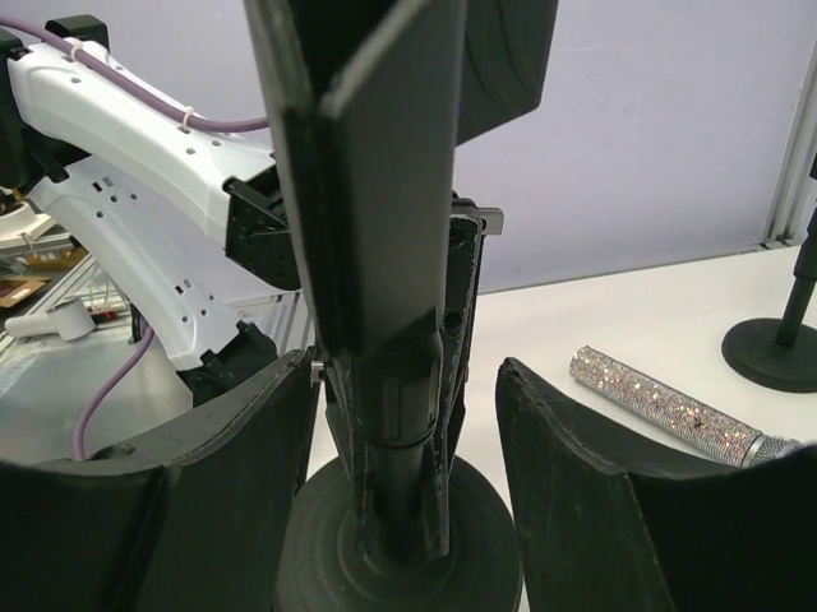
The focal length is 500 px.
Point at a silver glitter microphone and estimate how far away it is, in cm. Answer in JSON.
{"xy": [733, 443], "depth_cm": 42.6}
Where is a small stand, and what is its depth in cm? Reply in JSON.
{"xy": [772, 351], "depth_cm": 53.0}
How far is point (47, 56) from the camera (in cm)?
32.5
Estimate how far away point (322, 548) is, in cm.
20.7
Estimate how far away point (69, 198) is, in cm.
39.0
